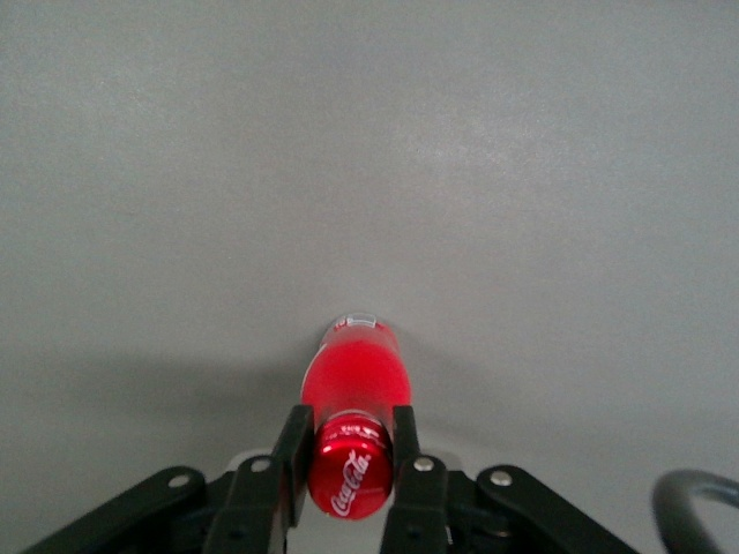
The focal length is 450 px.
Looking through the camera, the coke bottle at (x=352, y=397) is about 6 inches away.
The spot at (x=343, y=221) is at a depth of 12 inches.
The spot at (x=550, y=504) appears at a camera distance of 4 inches.
